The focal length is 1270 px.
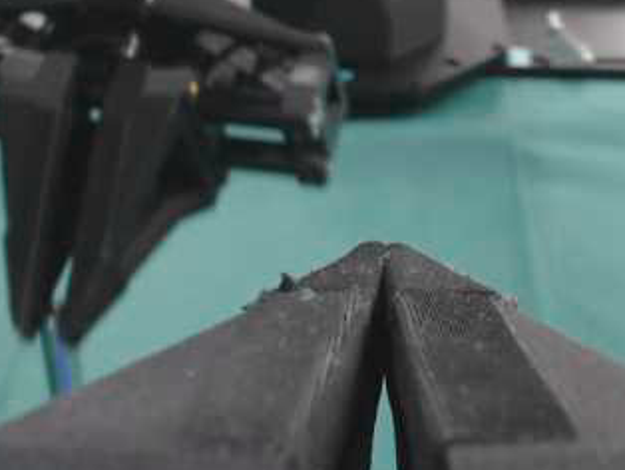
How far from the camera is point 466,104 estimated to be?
64.7cm

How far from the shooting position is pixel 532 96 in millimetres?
654

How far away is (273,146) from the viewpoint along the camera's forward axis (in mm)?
369

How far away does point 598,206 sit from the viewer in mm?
579

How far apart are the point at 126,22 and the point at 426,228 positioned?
0.251 meters

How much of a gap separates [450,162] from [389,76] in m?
0.061

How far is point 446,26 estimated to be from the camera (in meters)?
0.674

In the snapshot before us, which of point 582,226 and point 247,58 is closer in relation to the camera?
point 247,58

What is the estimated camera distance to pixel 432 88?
636mm

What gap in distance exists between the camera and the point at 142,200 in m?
0.317

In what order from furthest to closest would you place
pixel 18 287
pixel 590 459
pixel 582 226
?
pixel 582 226
pixel 18 287
pixel 590 459

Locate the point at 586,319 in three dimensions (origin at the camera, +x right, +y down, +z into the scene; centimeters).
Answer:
(11.2, 3.5, 51.5)

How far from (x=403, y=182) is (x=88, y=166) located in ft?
0.952

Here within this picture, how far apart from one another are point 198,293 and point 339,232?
7.3 cm

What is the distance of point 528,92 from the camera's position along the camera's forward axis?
65.8 centimetres

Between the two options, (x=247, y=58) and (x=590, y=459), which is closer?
(x=590, y=459)

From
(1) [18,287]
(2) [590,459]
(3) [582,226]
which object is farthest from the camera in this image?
(3) [582,226]

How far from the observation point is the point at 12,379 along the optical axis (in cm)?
48.7

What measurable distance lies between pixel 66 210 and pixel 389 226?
26.3cm

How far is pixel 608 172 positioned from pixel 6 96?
1.176 feet

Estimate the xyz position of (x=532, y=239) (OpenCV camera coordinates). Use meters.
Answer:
(0.097, 0.002, 0.558)

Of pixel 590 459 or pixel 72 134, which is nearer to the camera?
pixel 590 459

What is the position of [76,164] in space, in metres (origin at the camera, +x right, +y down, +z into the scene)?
(-0.060, -0.018, 0.323)
